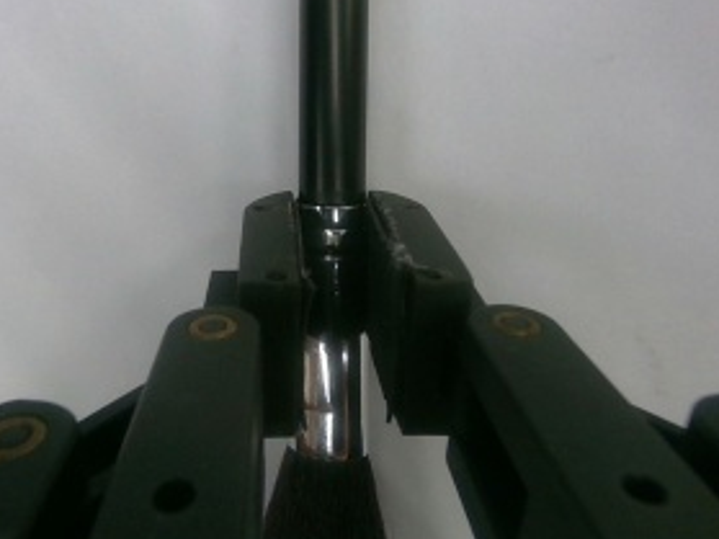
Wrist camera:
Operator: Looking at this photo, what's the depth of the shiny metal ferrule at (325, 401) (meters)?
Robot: 0.094 meters.
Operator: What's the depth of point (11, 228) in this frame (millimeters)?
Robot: 112 millimeters.
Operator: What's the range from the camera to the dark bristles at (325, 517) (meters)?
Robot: 0.091 meters.
